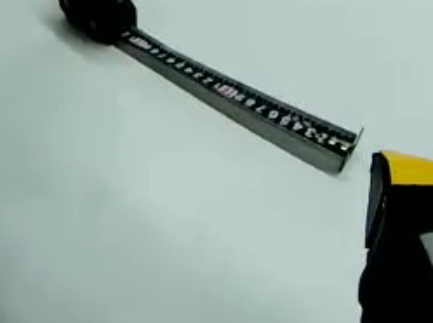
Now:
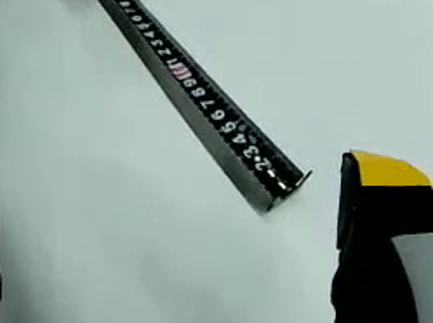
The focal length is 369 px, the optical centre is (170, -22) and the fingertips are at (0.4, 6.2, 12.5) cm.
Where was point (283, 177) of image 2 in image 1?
[343, 140]
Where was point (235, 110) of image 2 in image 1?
[285, 107]
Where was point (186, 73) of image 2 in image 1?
[233, 92]
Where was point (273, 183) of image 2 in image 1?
[337, 147]
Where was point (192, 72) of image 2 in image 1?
[237, 89]
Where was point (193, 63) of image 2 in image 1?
[235, 82]
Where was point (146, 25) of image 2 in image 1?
[181, 64]
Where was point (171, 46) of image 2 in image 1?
[210, 74]
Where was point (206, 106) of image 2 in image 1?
[261, 111]
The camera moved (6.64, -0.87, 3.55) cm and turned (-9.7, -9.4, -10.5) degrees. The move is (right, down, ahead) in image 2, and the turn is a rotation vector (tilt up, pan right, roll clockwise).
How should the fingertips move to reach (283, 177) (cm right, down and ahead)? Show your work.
Match in image 1: (343, 140)
Lens distortion: too large to triangulate
Estimated depth: about 16.0 cm
Right of the camera: about 5.7 cm
Down from the camera: about 10.0 cm
From the fingertips = (right, down, depth) - fingertips = (5.7, 10.0, 16.0) - (0.4, 6.2, 12.5) = (5.3, 3.8, 3.5) cm
Is that point where the fingertips would close? no
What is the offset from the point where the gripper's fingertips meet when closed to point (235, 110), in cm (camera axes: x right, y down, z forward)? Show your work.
Match in image 1: (285, 107)
Lens distortion: significant, but it mostly cancels in the depth
Corrected for the turn = (285, 107) rotated by (9.7, 9.4, 10.5) degrees = (327, 70)
Shift in x = 327 - 235 = 92 px
Pixels from centre = 327 - 170 = 157 px
Depth = (focal length * move right - pixels from centre * move ahead) / shift = (369 * 6.64 - 157 * 3.55) / 92 = (2450.16 - 557.35) / 92 = 1892.81 / 92 = 20.6 cm
Right of the camera: about 3.8 cm
Down from the camera: about 7.8 cm
From the fingertips = (right, down, depth) - fingertips = (3.8, 7.8, 20.6) - (0.4, 6.2, 12.5) = (3.4, 1.6, 8.1) cm
Is that point where the fingertips would close? no
